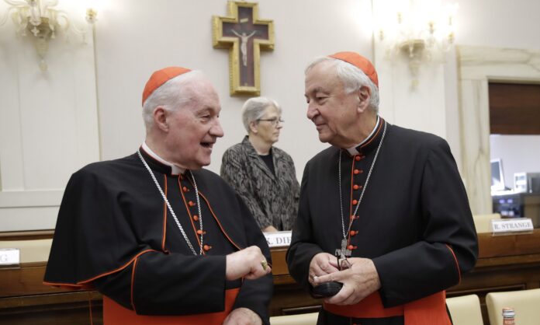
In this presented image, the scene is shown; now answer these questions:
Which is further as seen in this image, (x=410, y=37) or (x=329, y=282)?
(x=410, y=37)

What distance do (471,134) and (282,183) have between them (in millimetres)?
3080

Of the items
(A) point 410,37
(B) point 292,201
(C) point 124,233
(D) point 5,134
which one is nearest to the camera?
(C) point 124,233

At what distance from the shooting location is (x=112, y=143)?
456cm

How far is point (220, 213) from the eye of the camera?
1.78 metres

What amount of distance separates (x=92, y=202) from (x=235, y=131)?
343cm

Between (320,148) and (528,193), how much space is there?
3.25 m

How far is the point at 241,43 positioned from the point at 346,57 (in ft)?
10.7

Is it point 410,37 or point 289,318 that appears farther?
point 410,37

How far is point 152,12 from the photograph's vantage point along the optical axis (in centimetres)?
470

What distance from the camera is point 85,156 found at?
175 inches

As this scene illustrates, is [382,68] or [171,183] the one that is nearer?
[171,183]

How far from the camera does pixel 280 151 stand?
3.78 meters

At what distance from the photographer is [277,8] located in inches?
201

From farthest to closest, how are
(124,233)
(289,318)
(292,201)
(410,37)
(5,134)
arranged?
(410,37) → (5,134) → (292,201) → (289,318) → (124,233)

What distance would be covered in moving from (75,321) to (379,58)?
4.19 m

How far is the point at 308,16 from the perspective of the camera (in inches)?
204

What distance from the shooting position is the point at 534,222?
249 inches

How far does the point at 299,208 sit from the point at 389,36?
3960mm

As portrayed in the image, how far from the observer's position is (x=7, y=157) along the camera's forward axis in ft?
14.0

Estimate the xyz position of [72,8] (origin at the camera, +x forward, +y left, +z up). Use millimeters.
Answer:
(4425, 1773, 1383)

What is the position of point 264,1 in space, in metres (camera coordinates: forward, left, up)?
(5.06, 0.06, 1.65)

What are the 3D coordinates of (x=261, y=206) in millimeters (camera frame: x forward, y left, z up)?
(3469, 63, -309)
